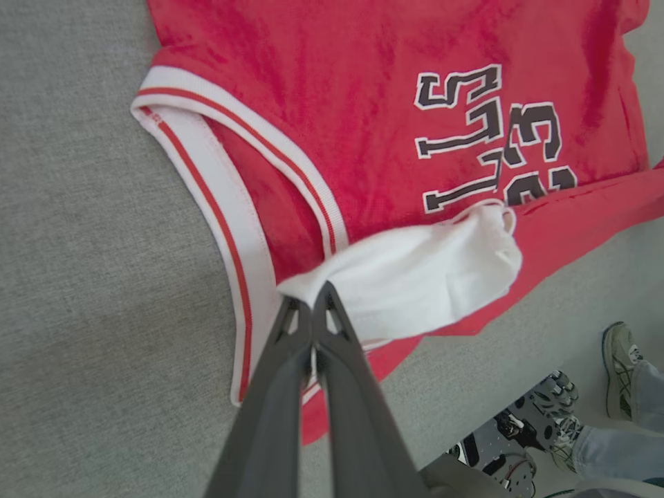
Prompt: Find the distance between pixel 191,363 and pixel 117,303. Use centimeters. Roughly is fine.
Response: 4

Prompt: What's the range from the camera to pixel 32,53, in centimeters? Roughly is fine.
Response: 13

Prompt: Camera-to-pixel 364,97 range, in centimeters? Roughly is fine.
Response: 16

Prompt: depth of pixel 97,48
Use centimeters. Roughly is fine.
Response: 14

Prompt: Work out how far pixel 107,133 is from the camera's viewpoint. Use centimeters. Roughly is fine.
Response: 14

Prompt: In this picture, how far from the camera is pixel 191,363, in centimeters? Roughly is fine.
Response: 15

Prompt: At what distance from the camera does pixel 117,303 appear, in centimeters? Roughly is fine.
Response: 14

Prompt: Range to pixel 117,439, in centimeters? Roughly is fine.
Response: 13

